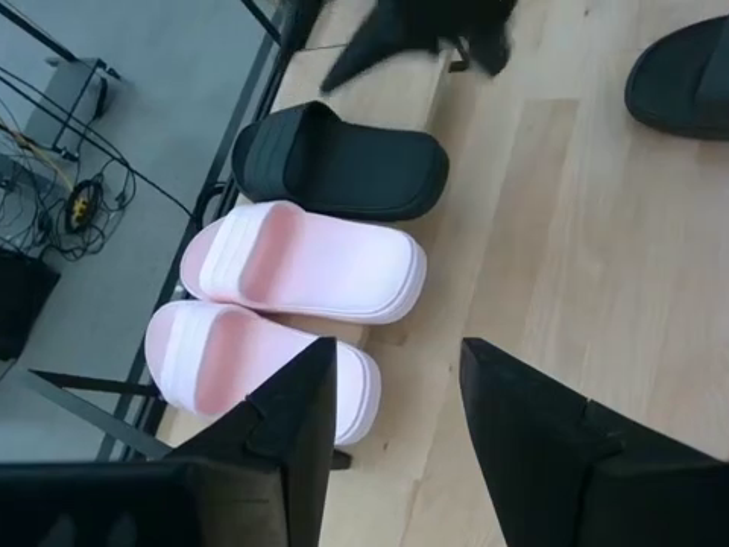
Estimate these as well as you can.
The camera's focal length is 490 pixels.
### Identify whichever of pixel (3,107) and pixel (220,98) lies farther from the camera.
(A) pixel (220,98)
(B) pixel (3,107)
(B)

### what depth is pixel (193,233) at
(A) 1.91 m
(B) 8.02 m
(C) 0.93 m
(D) 3.91 m
(A)

### Find the distance between pixel (59,356) and the camera.
(A) 0.19 m
(B) 2.05 m
(C) 0.94 m
(D) 0.43 m
(B)

### How long would a straight line from pixel (643,374) to pixel (3,298) be?
(A) 5.13 m
(B) 0.58 m
(C) 2.48 m
(D) 1.20 m
(C)

### Between pixel (643,374) and pixel (3,298), what's closest to the camera?
(A) pixel (643,374)
(B) pixel (3,298)
(A)

### What's the distance to pixel (277,263) from the camera position?
(A) 0.75 m
(B) 0.42 m
(B)

### Next, the distance between pixel (277,263) and pixel (3,107).
(A) 2.83 m
(B) 1.75 m
(A)

